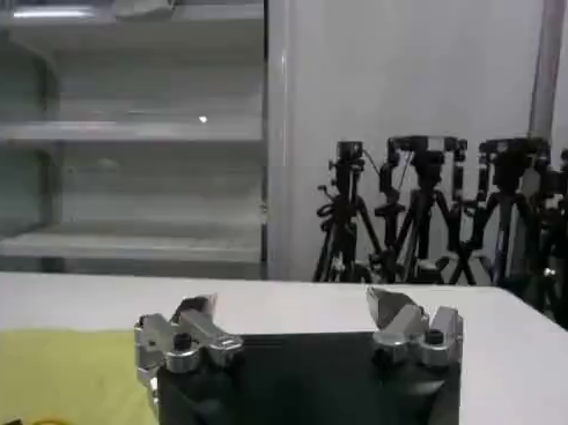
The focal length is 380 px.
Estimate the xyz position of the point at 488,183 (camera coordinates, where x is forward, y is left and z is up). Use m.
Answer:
(1.381, -0.743, 0.107)

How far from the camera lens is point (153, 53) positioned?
1485 mm

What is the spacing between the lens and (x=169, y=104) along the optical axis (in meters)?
1.514

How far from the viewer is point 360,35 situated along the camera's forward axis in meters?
1.596

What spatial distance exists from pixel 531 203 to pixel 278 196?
0.879 meters

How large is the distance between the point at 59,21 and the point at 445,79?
1.423 m

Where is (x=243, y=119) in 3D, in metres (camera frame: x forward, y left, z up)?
(1.501, 0.158, 0.362)

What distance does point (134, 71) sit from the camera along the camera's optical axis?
1.505 metres

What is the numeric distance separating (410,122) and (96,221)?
136.6cm

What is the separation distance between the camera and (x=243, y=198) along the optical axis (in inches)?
59.21

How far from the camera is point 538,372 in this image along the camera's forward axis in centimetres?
40.1

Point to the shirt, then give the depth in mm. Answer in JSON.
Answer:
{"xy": [39, 371], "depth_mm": 394}

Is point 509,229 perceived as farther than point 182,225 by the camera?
No

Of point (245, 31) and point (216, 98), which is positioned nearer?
point (245, 31)

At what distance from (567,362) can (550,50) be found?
5.245 feet

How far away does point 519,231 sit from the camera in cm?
129.1

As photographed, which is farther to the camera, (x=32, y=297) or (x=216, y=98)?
(x=216, y=98)

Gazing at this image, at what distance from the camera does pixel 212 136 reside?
3.727 feet
